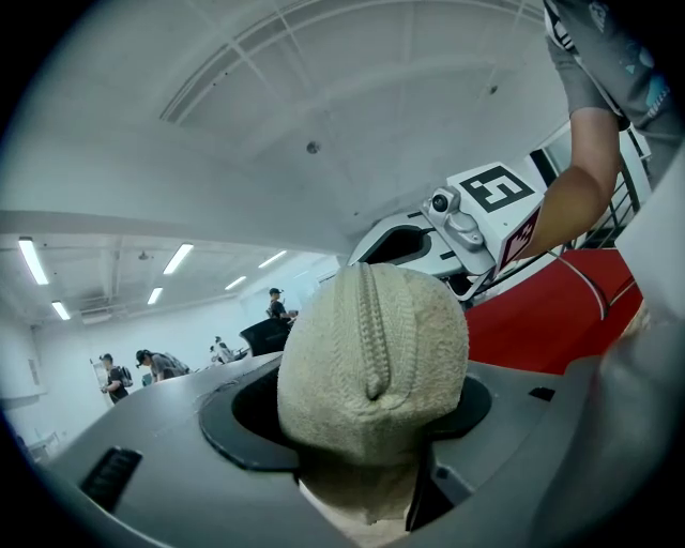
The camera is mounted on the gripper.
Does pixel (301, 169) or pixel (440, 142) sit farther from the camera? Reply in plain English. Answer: Pixel (440, 142) sits farther back.
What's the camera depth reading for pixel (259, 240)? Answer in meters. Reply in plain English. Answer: Roughly 2.13 m from the viewpoint.
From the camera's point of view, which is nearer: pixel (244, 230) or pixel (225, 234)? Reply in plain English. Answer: Pixel (225, 234) is in front.
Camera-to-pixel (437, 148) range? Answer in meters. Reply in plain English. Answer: Close to 3.60 m.
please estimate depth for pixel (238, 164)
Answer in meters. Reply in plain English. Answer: Maybe 1.84 m.
